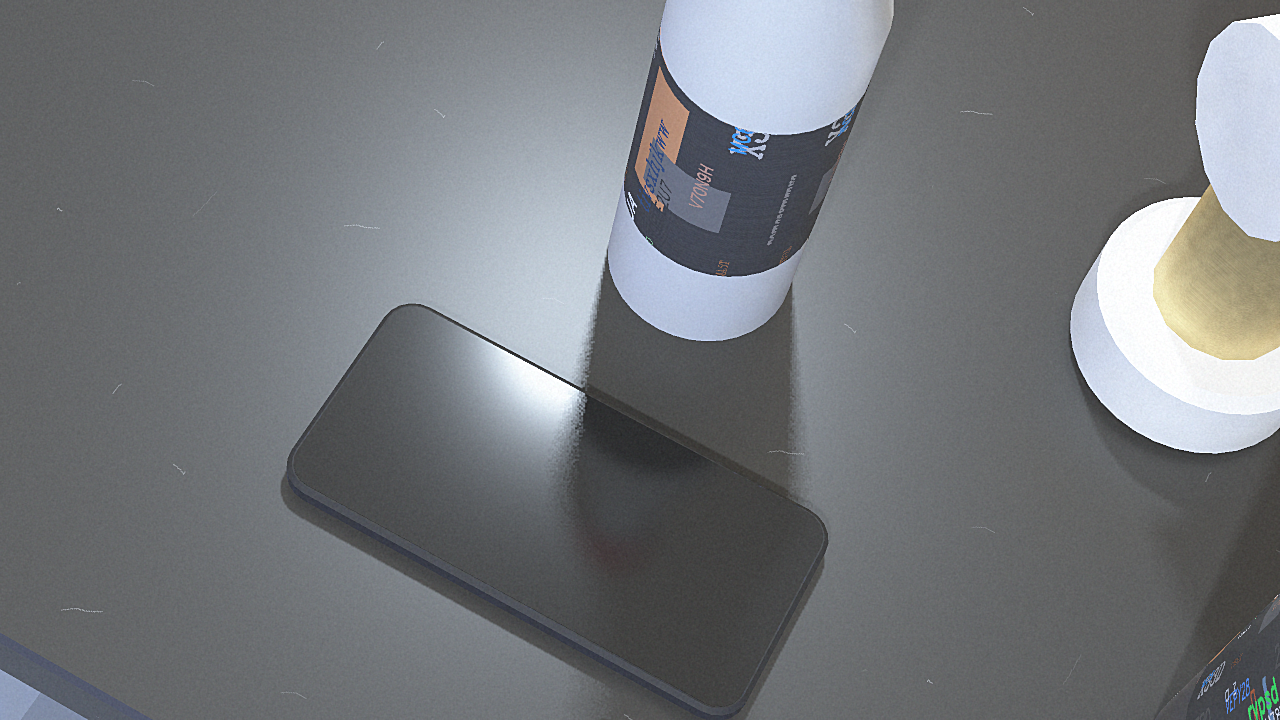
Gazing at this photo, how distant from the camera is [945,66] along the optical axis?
752 millimetres

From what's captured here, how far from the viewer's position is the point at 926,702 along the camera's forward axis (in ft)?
2.095

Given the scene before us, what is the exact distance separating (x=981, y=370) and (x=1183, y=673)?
0.113 meters

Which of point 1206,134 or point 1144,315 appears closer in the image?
point 1206,134

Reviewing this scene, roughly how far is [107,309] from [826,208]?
23.2 centimetres

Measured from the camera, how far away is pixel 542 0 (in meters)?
0.742

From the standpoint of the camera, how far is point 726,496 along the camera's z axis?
652 millimetres

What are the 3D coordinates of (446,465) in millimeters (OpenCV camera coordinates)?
(-57, 31, 644)

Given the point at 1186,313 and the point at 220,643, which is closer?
the point at 220,643

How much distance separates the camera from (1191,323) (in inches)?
26.05

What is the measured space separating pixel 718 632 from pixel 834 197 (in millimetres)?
165

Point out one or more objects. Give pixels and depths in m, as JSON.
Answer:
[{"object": "phone", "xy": [560, 509], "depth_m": 0.643}]

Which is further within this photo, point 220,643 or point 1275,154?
point 220,643

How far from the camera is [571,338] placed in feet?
2.232

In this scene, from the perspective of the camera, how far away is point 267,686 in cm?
61.3

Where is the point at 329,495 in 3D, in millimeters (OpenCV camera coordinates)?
(-90, 39, 635)

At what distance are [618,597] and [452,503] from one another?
0.056 meters

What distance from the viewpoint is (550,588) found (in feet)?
2.068
